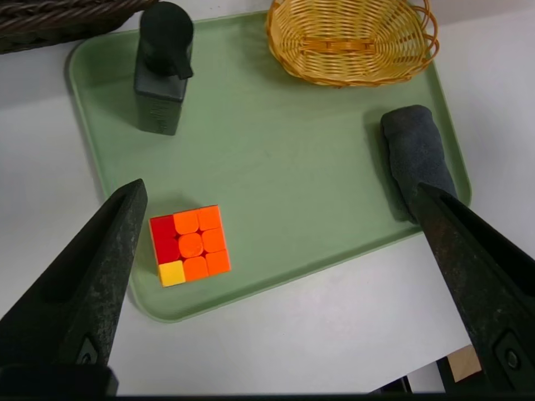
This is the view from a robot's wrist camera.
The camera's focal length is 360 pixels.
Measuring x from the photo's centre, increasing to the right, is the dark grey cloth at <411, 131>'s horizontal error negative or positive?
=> Positive
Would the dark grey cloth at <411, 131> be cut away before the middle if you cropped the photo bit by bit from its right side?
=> Yes
